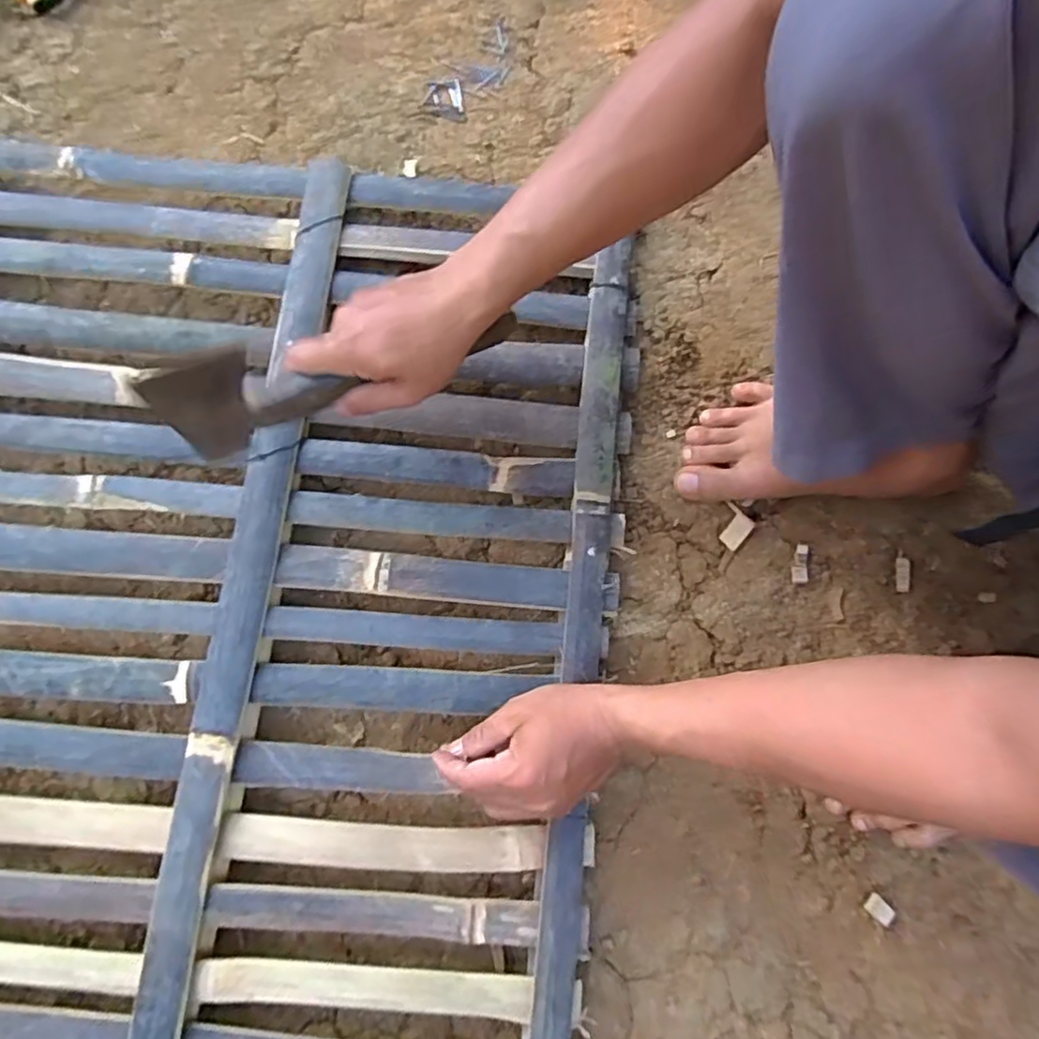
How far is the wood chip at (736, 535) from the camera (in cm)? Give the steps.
Edges: (748, 517), (725, 547)
True size ~ 3.3 cm
Size in the image = sqrt((748 - 725)**2 + (547 - 517)**2) = 38 px
Focal length ~ 660 px
Depth = focal length * true size / size in the image = 660 * 3.3 / 38 = 57.3 cm
